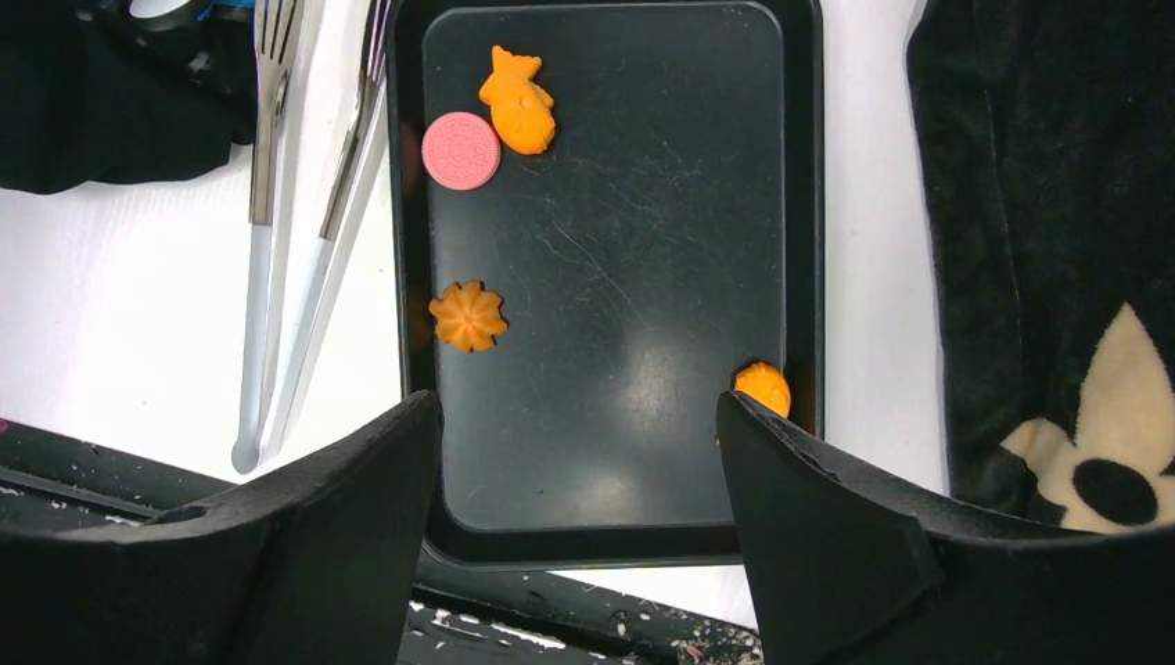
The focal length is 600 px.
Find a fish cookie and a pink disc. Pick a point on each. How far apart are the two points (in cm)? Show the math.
Fish cookie: at (517, 99), depth ≈ 33.6 cm
Pink disc: at (460, 150), depth ≈ 34.7 cm
Offset in the image plane ≈ 4.3 cm
Depth offset = 34.7 - 33.6 = 1.1 cm
Distance = √(offset in the image plane² + depth offset²) = √(4.3² + 1.1²) = 4.4 cm
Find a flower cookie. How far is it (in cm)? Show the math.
Location: (469, 315)
Edges: (461, 284), (476, 351)
Size in the image = √((476 - 461)² + (351 - 284)²) = 69 px
Physical size ≈ 4.0 cm
Depth = focal length · physical size / size in the image = 600 · 4.0 / 69 = 34.8 cm
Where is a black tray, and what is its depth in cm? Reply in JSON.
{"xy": [624, 276], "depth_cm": 35.8}
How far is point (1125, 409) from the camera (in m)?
0.270
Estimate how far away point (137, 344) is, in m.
0.359
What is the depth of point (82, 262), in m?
0.355
